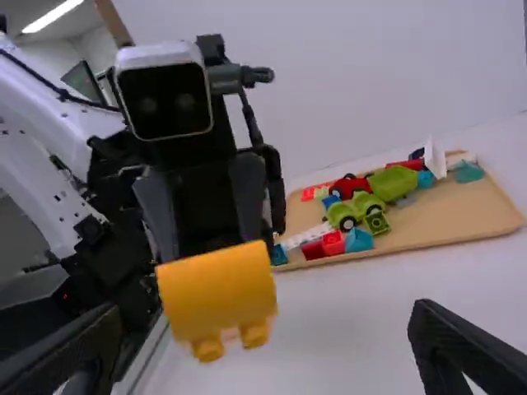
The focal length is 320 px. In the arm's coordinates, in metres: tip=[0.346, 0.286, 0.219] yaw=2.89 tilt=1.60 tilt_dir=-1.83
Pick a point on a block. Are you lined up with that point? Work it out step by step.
Block: pixel (218, 290)
Spot straight below the gripper: (266, 319)
Gap right in the picture ≈ -0.010 m
Gap up in the picture ≈ 0.004 m
Picture right, in the arm's axes = (cos(yaw), sin(yaw)) = (cos(2.89), sin(2.89)) = (-0.969, 0.249)
Picture up, in the arm's axes = (-sin(yaw), cos(yaw)) = (-0.249, -0.969)
Move = gap right × picture right + gap up × picture up = -0.010 × (-0.969, 0.249) + 0.004 × (-0.249, -0.969) = (0.009, -0.006) m
Goal = tip + move = (0.346, 0.286) + (0.009, -0.006) = (0.355, 0.280) m
Length of the move = √(0.009² + (-0.006)²) = 0.011 m
Lined up (within 0.02 m)? 0.011 < 0.02, so yes
